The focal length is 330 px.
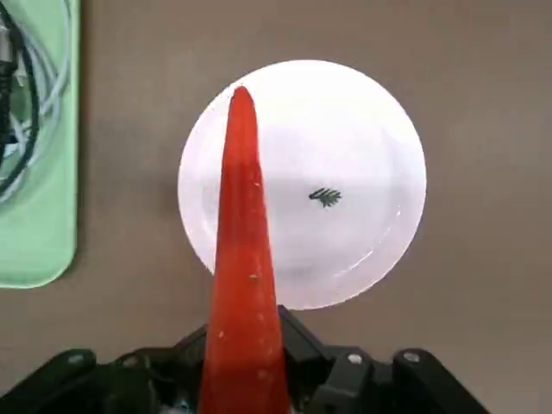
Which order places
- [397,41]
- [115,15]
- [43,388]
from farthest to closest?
[397,41]
[115,15]
[43,388]

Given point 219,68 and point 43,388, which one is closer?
point 43,388

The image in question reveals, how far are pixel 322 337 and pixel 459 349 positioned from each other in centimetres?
13.2

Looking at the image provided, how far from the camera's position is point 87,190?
0.244m

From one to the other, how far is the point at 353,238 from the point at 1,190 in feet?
0.833

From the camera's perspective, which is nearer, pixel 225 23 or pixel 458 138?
pixel 225 23

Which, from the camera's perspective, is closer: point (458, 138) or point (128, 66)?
point (128, 66)

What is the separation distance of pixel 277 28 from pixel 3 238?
0.251 meters

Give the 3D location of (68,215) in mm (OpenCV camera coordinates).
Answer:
(-154, 3, 243)

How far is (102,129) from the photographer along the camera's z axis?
238 mm

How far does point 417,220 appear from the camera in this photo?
0.866 feet

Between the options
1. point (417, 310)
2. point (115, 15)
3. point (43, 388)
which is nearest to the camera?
point (43, 388)

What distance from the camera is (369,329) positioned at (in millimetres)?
291

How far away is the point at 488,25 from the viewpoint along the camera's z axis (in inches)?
10.03

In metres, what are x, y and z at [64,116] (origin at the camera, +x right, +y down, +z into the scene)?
(-0.149, -0.066, 0.230)

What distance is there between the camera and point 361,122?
25.2 centimetres

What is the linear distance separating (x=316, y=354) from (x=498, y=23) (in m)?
0.289

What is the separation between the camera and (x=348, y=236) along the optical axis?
0.270 metres

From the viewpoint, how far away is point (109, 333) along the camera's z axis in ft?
0.868

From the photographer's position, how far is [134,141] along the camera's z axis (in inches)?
9.52

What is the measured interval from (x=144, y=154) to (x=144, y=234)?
0.060 m

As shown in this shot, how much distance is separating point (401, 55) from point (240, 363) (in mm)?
247

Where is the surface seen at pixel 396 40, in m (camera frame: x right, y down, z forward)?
(0.089, -0.128, 0.250)
